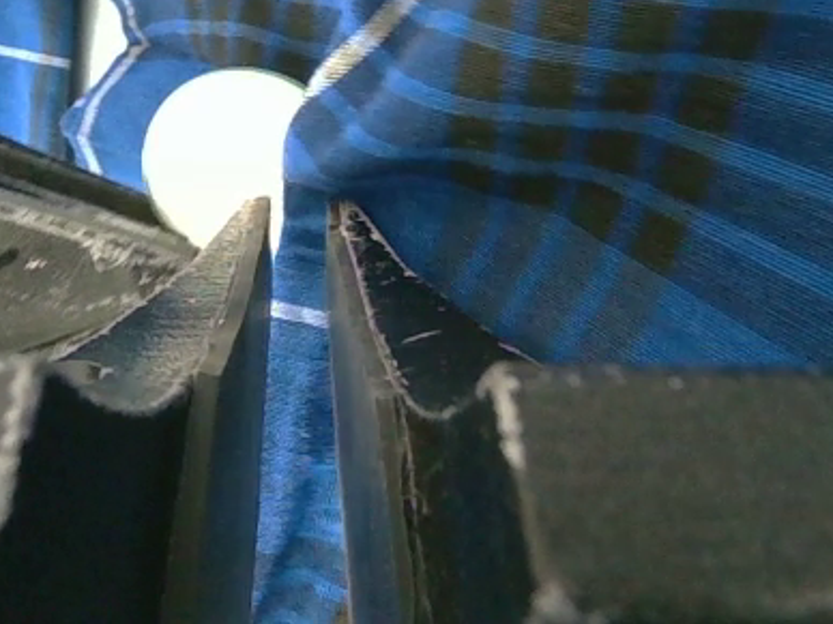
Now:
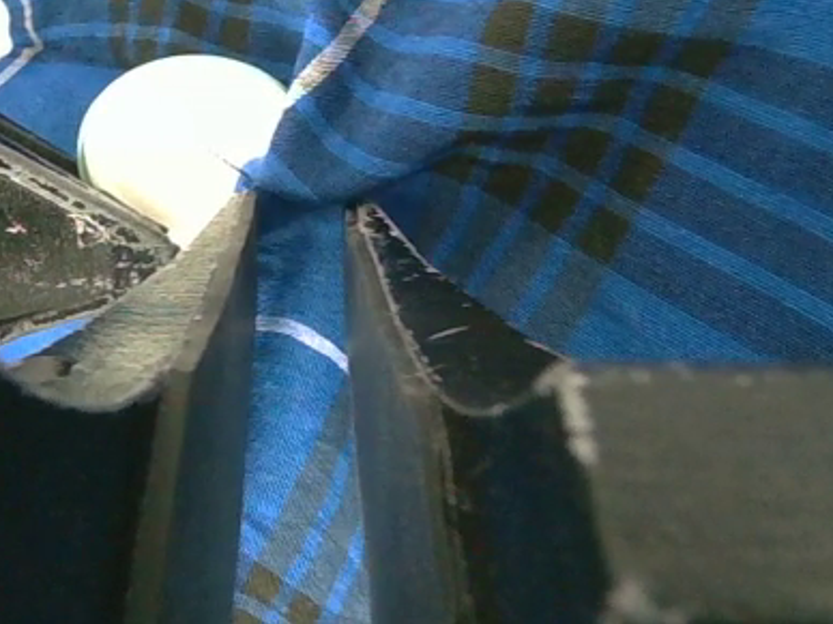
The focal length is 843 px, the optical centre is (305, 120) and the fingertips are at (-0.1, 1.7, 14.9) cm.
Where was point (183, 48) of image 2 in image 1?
[247, 40]
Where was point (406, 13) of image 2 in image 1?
out of view
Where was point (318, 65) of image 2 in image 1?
[344, 54]
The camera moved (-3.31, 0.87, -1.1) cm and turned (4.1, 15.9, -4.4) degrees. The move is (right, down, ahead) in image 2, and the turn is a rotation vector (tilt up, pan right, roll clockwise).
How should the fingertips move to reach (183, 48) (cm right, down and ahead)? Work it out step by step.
Same point in image 1: (247, 40)
Lens distortion: small
Without the rotation = (247, 40) rotated by (-4.1, -15.9, 4.4) degrees = (6, 84)
Shift in x = 6 − 183 = -177 px
Pixels from centre = 6 − 305 = -299 px
Depth = (focal length × move right − pixels from centre × move ahead) ÷ shift = (843 × (-3.31) − (-299) × (-1.1)) ÷ (-177) = (-2790.33 − 328.9) ÷ (-177) = -3119.23 ÷ (-177) = 17.6 cm
Right of the camera = (x − centre x) × depth ÷ focal length = (183 − 305) × 17.6 ÷ 843 = -2.5 cm
Down from the camera = (y − centre y) × depth ÷ focal length = (48 − 120) × 17.6 ÷ 843 = -1.5 cm
Offset = (right, down, depth) − fingertips = (-2.5, -1.5, 17.6) − (-0.1, 1.7, 14.9) = (-2.4, -3.2, 2.7) cm
Between the fingers? no
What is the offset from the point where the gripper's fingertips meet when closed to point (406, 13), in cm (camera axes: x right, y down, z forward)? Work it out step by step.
Same point in image 1: out of view, so can't triangulate
Depth by eye ≈ 15.3 cm
Right of the camera = (x − centre x) × depth ÷ focal length = (406 − 305) × 15.3 ÷ 843 = 1.8 cm
Down from the camera = (y − centre y) × depth ÷ focal length = (13 − 120) × 15.3 ÷ 843 = -1.9 cm
Offset = (right, down, depth) − fingertips = (1.8, -1.9, 15.3) − (-0.1, 1.7, 14.9) = (1.9, -3.6, 0.4) cm
Between the fingers? no
